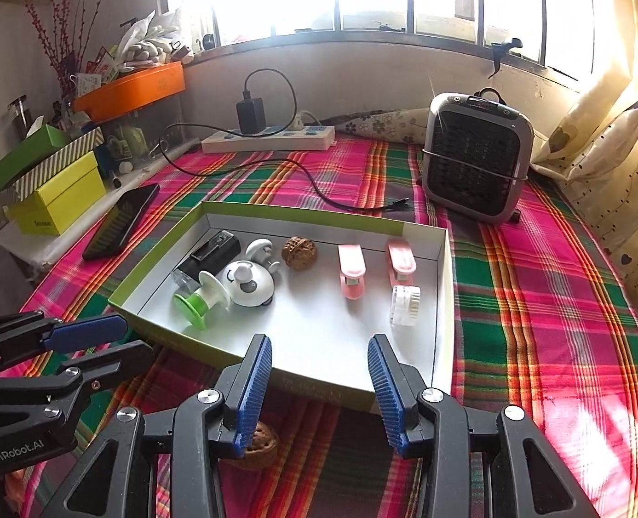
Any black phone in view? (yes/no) Yes
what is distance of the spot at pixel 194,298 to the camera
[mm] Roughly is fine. 186 millimetres
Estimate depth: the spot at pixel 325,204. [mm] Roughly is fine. 317 millimetres
